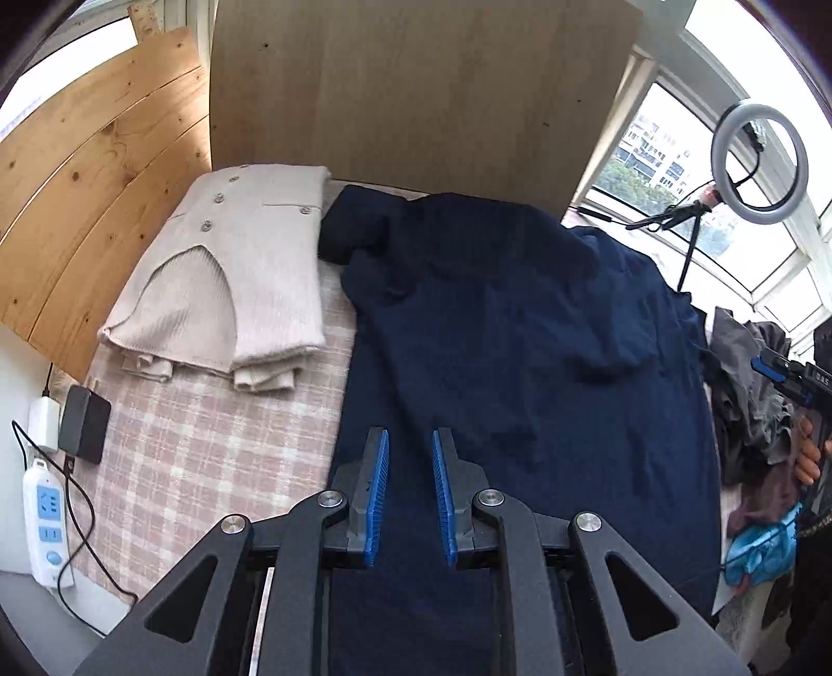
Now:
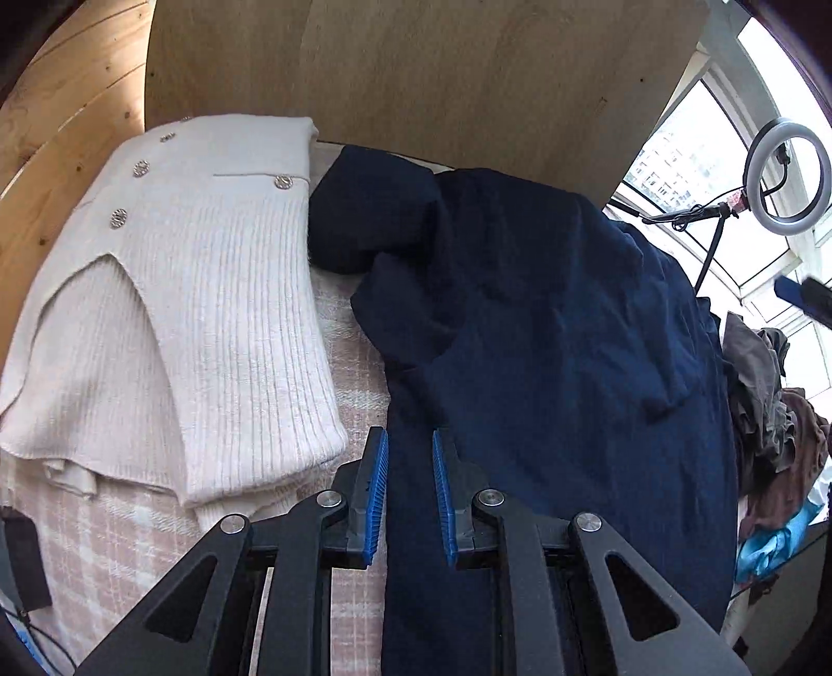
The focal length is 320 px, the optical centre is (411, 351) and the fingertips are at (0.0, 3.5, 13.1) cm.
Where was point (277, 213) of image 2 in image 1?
[301, 229]
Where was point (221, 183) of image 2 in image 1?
[268, 210]
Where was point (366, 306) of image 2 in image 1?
[347, 279]
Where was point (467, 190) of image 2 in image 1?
[429, 208]
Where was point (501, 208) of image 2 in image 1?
[451, 219]
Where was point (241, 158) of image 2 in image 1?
[280, 194]
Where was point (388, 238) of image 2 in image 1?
[365, 242]
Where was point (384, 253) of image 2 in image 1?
[359, 249]
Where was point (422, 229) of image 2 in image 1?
[386, 235]
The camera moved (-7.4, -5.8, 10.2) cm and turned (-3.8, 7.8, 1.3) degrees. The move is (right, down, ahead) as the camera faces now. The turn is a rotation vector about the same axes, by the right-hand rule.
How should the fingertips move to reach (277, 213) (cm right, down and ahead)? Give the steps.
Same point in image 1: (301, 229)
Lens distortion: too large to triangulate
Depth by eye ≈ 14.7 cm
Right of the camera ≈ -7.0 cm
Down from the camera ≈ -7.2 cm
From the fingertips = (right, down, depth) - fingertips = (-7.0, -7.2, 14.7) - (0.0, 3.5, 13.1) = (-7.0, -10.7, 1.6) cm
Between the fingers? no
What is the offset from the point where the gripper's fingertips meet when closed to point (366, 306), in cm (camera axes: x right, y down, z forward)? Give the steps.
Same point in image 1: (347, 279)
Lens distortion: small
Without the rotation = (347, 279) rotated by (3.8, -7.8, -1.3) degrees = (297, 255)
Shift in x = 297 - 366 = -69 px
Pixels from centre = 297 - 411 = -114 px
Depth = (focal length × move right - pixels from centre × move ahead) / shift = (320 × (-7.4) - (-114) × 10.2) / (-69) = (-2368 - (-1162.8)) / (-69) = -1205.2 / (-69) = 17.5 cm
Right of the camera = (x - centre x) × depth / focal length = (366 - 411) × 17.5 / 320 = -2.5 cm
Down from the camera = (y - centre y) × depth / focal length = (306 - 351) × 17.5 / 320 = -2.5 cm
From the fingertips = (right, down, depth) - fingertips = (-2.5, -2.5, 17.5) - (0.0, 3.5, 13.1) = (-2.5, -6.0, 4.4) cm
Between the fingers? no
